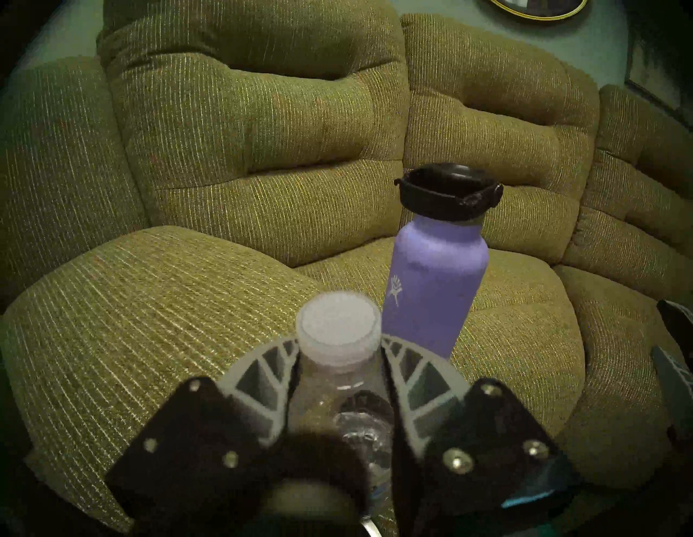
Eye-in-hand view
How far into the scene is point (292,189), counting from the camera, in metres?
0.550 metres.
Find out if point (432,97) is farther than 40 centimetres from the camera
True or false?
True.
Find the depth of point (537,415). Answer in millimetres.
380 millimetres.
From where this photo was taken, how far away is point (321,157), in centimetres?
59.1 centimetres.
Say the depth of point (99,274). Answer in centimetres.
25.3 centimetres.
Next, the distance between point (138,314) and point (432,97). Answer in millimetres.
822 millimetres.
